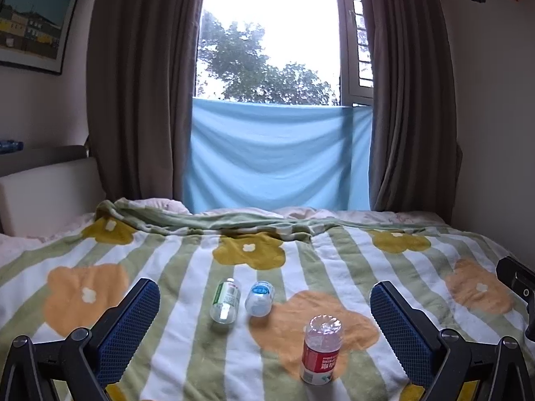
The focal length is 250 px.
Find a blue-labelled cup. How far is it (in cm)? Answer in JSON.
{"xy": [260, 299], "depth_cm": 53.5}
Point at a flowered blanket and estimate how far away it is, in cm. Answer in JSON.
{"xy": [168, 368], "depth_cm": 37.0}
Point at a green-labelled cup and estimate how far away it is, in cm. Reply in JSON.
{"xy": [226, 301], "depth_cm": 51.2}
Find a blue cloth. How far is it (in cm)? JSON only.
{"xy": [278, 155], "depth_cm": 134.5}
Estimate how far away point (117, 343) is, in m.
0.07
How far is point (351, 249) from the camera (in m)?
0.81
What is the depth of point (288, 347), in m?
0.45
